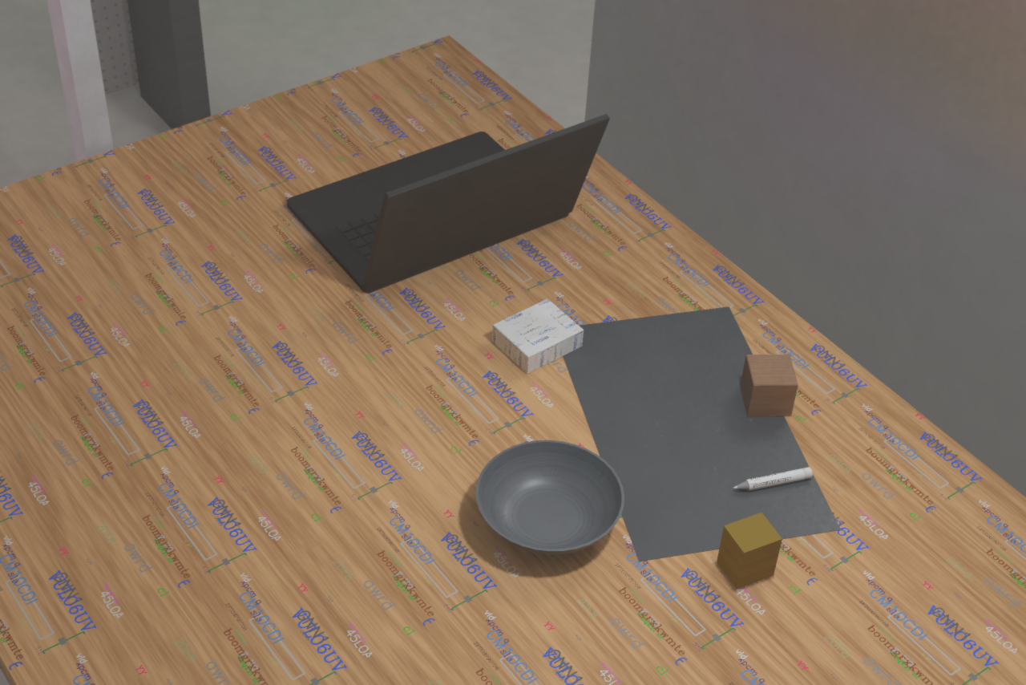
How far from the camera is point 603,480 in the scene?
1.747m

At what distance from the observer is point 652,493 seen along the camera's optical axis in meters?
1.772

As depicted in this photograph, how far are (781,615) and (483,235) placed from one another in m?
0.667

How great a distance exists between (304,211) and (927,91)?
85.2 cm

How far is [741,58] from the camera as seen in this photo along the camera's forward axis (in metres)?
2.393

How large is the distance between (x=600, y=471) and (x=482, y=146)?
0.659 m

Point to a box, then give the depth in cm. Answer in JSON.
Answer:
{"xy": [537, 335], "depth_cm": 191.7}

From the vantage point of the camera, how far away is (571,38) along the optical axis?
4.259m

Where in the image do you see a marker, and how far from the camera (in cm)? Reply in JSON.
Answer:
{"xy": [776, 479], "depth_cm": 178.0}

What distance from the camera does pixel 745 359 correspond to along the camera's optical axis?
73.78 inches

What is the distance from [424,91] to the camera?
7.726 ft

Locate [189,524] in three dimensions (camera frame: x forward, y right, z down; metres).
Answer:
(1.711, -0.353, 0.198)

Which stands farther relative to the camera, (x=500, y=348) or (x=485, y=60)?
(x=485, y=60)

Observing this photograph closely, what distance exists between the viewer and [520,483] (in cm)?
176.2

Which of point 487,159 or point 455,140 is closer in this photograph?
point 487,159

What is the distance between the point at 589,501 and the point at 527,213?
47.7 cm

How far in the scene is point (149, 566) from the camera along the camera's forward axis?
166.5 cm

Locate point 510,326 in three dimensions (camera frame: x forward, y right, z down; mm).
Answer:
(1928, -3, -20)

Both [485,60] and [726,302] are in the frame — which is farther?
[485,60]
